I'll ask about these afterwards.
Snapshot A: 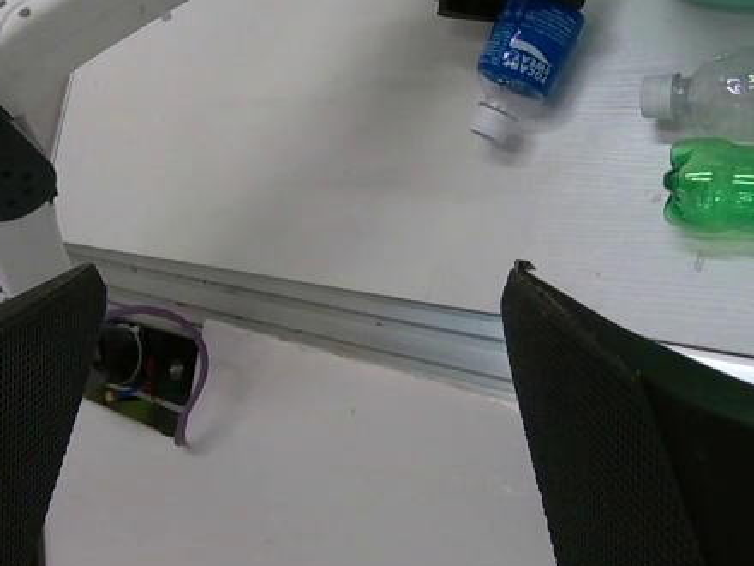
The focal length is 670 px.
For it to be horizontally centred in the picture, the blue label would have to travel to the left.
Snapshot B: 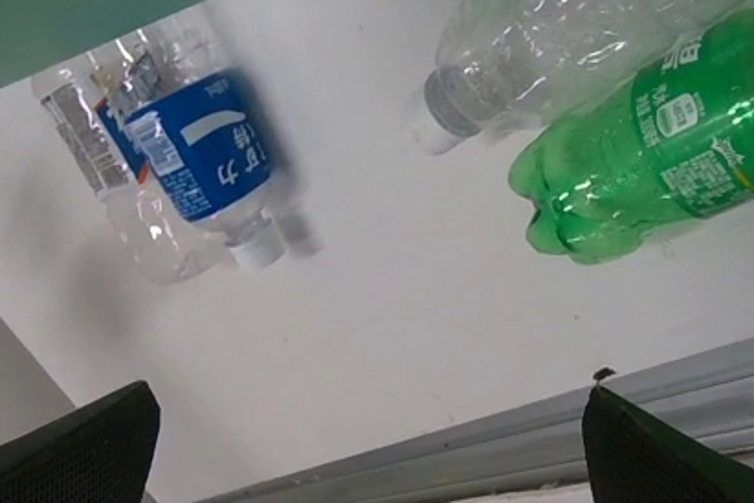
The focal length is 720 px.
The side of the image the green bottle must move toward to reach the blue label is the left.
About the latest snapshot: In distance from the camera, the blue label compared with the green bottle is farther.
